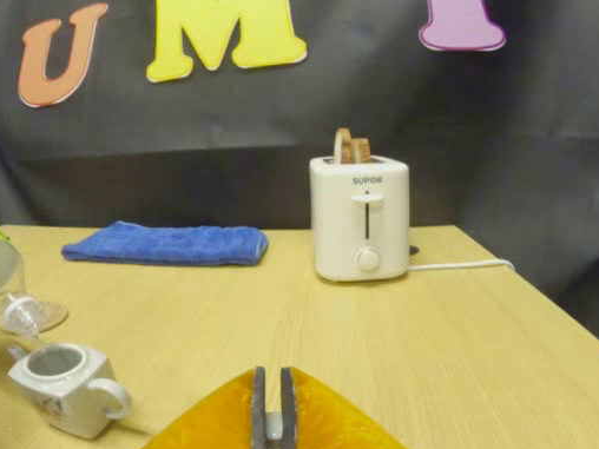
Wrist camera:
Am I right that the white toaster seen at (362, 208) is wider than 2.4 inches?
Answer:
yes
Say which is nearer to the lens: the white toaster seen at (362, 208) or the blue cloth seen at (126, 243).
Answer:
the white toaster
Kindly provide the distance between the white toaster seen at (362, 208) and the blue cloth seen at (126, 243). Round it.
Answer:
16 inches
